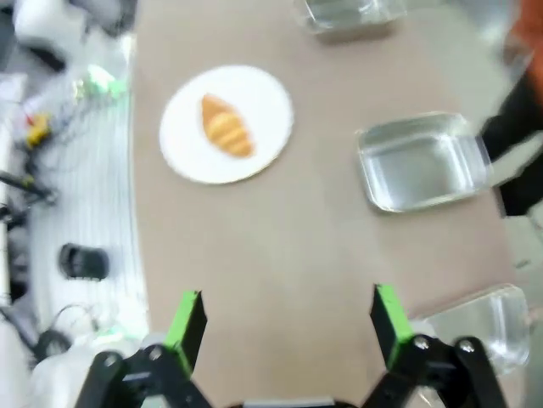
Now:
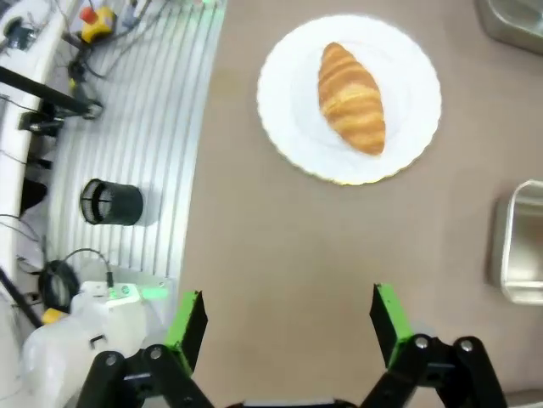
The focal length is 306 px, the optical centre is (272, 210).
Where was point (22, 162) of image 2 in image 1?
[3, 250]
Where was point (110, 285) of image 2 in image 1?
[97, 330]
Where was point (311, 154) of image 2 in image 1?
[208, 170]
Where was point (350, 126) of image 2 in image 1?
[227, 141]
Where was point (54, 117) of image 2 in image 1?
[22, 208]
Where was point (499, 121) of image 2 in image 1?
[343, 99]
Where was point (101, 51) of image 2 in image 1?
[49, 148]
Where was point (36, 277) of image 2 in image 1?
[34, 352]
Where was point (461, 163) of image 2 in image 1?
[319, 139]
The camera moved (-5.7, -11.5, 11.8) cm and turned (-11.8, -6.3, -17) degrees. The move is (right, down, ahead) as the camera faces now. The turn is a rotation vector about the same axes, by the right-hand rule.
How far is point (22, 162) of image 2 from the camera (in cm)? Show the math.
Same point in image 1: (3, 250)
Lens distortion: too large to triangulate
Estimated depth ~ 51.5 cm
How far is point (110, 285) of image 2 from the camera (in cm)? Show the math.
Same point in image 1: (97, 330)
Lens distortion: too large to triangulate
Estimated depth ~ 51.2 cm
